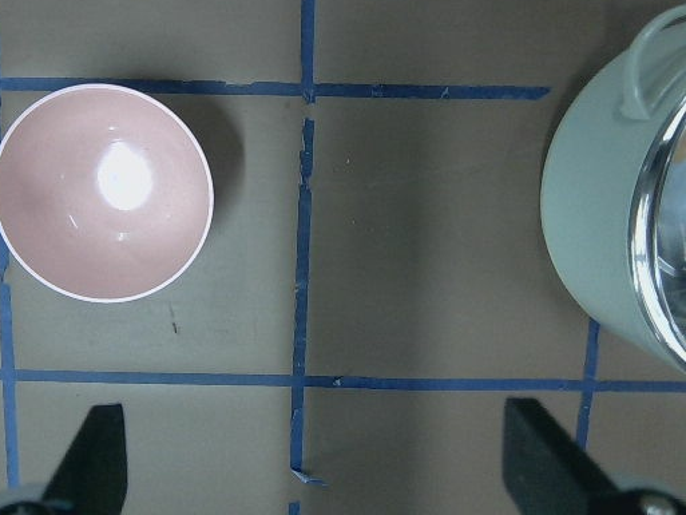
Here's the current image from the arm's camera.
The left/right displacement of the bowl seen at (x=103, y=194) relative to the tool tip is 13.5 centimetres to the left.
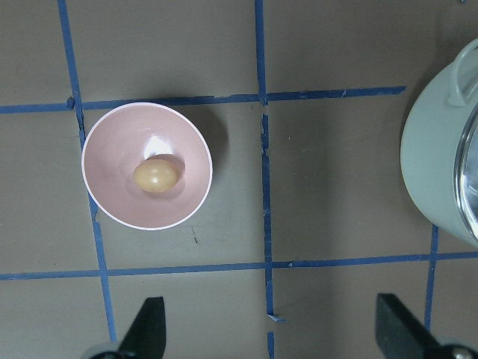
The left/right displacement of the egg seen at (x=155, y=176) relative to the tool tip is 11.8 centimetres to the left.
